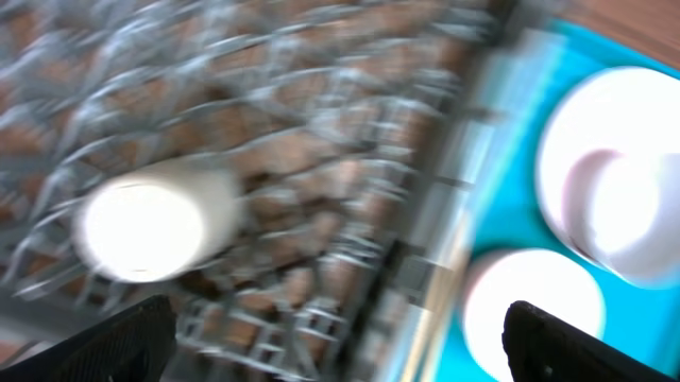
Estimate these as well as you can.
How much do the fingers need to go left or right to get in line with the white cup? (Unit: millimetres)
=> Left: 98 mm.
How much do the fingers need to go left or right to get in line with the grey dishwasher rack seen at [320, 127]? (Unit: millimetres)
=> Left: 17 mm.
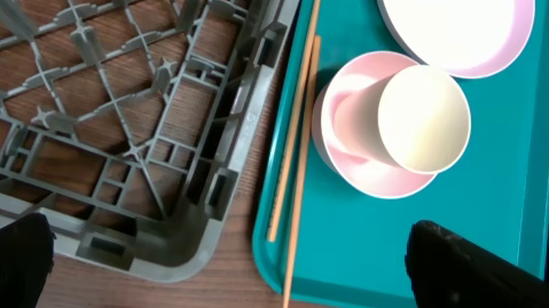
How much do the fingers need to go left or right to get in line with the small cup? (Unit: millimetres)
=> Right: 138 mm.
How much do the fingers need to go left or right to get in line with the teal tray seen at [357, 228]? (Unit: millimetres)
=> Right: 114 mm.
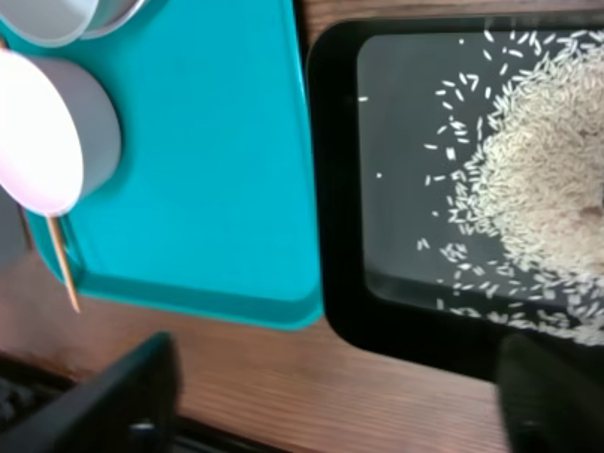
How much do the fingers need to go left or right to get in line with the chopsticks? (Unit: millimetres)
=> Left: 245 mm.
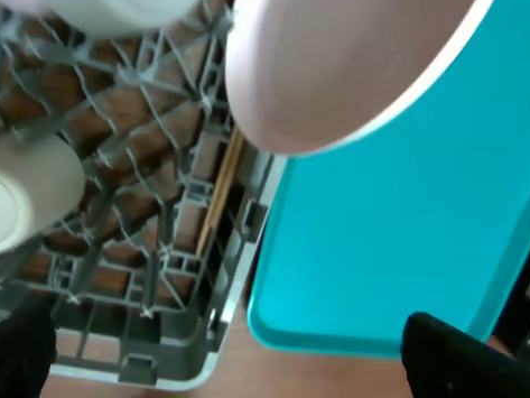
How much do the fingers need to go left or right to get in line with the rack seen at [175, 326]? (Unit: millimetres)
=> Left: 52 mm.
